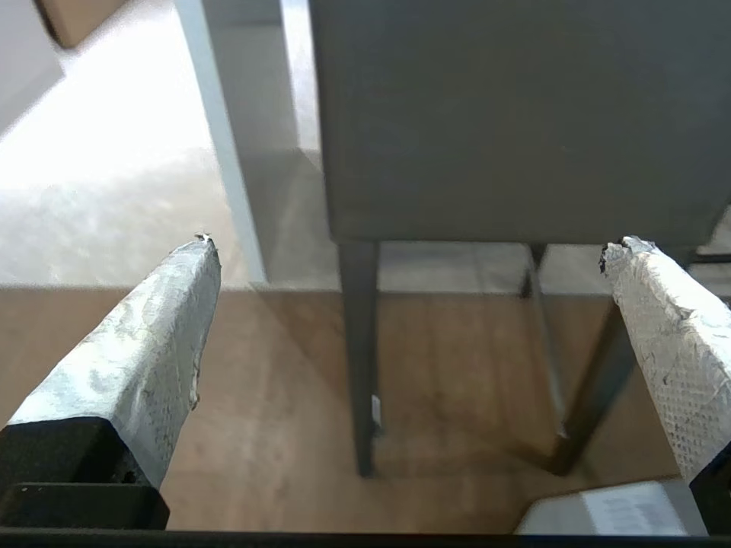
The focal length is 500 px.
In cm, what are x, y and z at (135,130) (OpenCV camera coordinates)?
(-75.7, -47.5, 164.7)

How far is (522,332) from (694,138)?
700 mm

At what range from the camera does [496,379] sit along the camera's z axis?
978 mm

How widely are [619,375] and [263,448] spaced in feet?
1.970

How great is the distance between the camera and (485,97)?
14.98 inches

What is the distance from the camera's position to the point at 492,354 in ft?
3.336

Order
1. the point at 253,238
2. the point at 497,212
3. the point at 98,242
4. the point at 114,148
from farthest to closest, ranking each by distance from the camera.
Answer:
the point at 114,148, the point at 98,242, the point at 253,238, the point at 497,212

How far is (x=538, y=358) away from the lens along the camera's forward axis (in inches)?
39.74

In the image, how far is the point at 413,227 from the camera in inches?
18.70

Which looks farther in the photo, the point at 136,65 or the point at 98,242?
the point at 136,65

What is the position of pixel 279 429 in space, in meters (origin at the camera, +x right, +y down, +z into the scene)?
(-0.159, 0.287, 0.917)

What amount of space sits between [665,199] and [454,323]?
2.162 feet

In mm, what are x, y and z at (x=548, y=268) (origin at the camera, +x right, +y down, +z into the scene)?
(436, -15, 1179)

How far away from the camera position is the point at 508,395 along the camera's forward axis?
954mm

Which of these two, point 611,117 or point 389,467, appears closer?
point 611,117

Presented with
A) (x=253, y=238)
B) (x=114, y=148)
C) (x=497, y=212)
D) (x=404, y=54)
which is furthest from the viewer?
(x=114, y=148)

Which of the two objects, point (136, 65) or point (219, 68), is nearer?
point (219, 68)

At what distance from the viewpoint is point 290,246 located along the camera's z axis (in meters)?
1.247

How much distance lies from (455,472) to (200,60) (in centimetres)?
80.3

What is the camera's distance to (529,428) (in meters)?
0.908

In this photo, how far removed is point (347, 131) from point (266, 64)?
83.8 cm

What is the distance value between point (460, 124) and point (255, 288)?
838 millimetres

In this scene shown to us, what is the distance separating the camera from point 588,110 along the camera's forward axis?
0.384 metres
